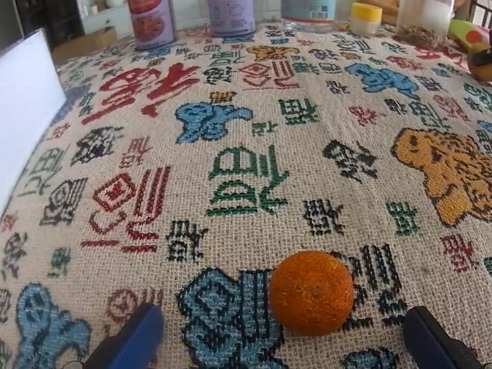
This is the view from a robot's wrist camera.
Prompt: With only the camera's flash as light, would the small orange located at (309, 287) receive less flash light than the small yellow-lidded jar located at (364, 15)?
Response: No

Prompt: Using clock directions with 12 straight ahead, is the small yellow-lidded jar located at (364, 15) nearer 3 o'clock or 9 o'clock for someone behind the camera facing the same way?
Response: 3 o'clock

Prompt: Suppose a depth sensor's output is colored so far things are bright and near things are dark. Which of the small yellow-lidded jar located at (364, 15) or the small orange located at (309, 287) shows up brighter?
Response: The small yellow-lidded jar

